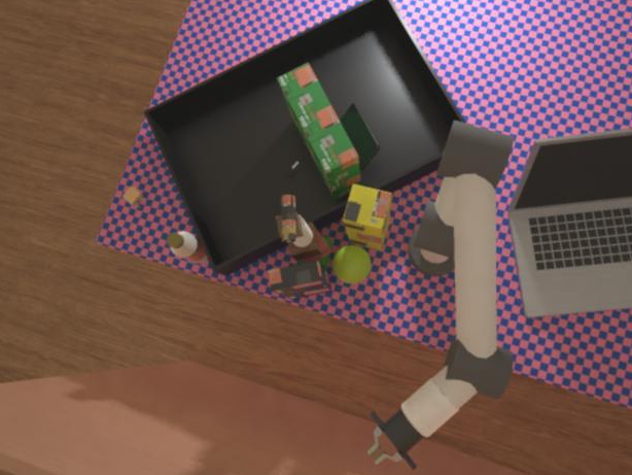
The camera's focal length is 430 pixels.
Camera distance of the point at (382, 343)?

162.8 centimetres

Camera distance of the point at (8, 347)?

185.4 centimetres

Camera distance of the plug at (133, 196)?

103.0 centimetres

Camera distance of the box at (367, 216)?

75.2 centimetres

